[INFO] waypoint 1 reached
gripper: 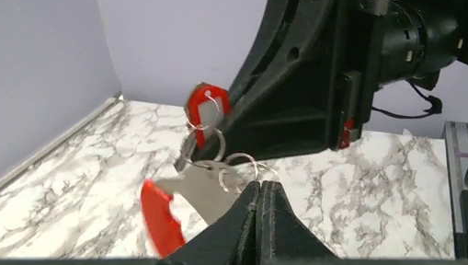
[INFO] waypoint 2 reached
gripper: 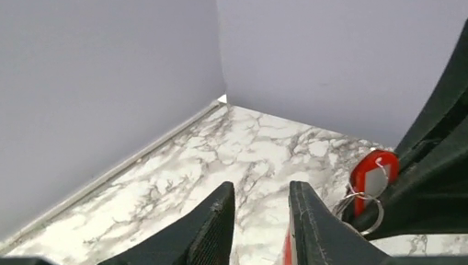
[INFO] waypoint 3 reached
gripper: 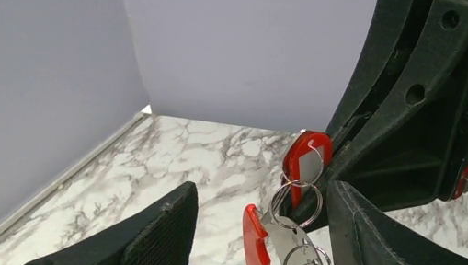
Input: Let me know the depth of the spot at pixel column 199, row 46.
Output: Relative to the camera, the spot at pixel column 199, row 46 sits at a depth of 84.6 cm.
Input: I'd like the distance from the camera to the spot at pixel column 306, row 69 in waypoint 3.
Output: Looking through the camera, the spot at pixel column 306, row 69 in waypoint 3 is about 77.2 cm away.
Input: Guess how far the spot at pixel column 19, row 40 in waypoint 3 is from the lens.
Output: Seen from the camera, the spot at pixel column 19, row 40 in waypoint 3 lies at a depth of 66.2 cm.
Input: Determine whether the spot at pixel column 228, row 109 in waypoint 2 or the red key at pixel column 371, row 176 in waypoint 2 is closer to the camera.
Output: Of the spot at pixel column 228, row 109 in waypoint 2 and the red key at pixel column 371, row 176 in waypoint 2, the lower depth value goes to the red key at pixel column 371, row 176 in waypoint 2.
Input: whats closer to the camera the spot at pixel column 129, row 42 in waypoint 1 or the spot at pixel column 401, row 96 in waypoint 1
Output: In the comparison between the spot at pixel column 129, row 42 in waypoint 1 and the spot at pixel column 401, row 96 in waypoint 1, the closer to the camera is the spot at pixel column 401, row 96 in waypoint 1.
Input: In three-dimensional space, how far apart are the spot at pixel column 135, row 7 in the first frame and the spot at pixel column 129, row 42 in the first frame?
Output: A straight line from the spot at pixel column 135, row 7 in the first frame to the spot at pixel column 129, row 42 in the first frame would be 8.7 cm long.
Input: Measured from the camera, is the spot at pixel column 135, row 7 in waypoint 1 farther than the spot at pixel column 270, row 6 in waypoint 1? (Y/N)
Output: Y.
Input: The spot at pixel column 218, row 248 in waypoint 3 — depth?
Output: From the lens, the spot at pixel column 218, row 248 in waypoint 3 is about 55.5 cm away.
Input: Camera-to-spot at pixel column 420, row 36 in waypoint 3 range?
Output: Along the camera's viewing axis, the spot at pixel column 420, row 36 in waypoint 3 is 17.7 cm out.
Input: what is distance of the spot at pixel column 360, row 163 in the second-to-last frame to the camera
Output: The depth of the spot at pixel column 360, row 163 in the second-to-last frame is 17.8 cm.
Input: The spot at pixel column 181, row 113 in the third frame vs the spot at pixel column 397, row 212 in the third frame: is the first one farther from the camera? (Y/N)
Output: Y.
